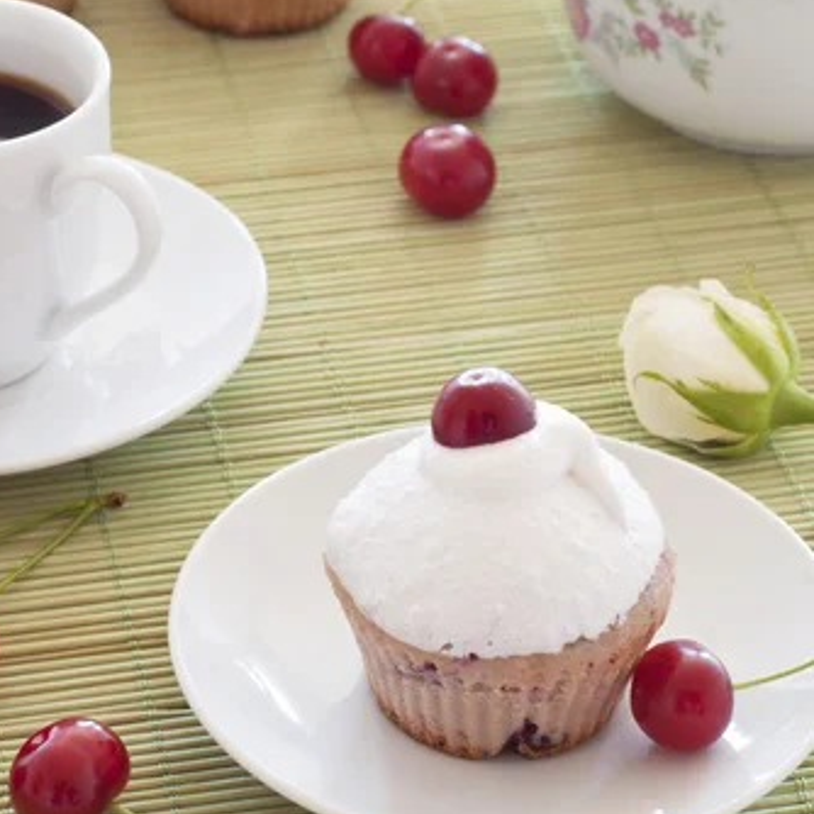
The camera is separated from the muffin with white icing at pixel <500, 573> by 58.5 cm.
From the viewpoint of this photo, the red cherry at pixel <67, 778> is 59.1 cm away.
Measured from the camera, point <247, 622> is 62.1 cm away.
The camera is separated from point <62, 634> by 65.1 cm.
